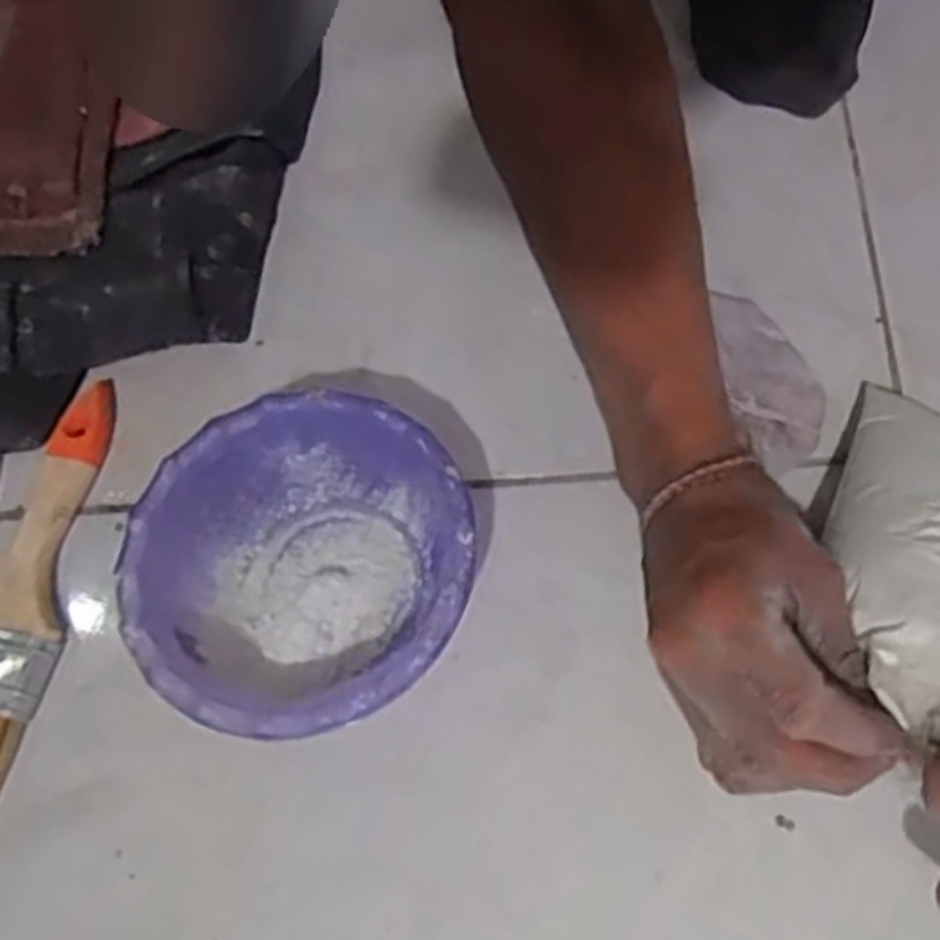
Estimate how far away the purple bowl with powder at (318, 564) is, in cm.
40.5
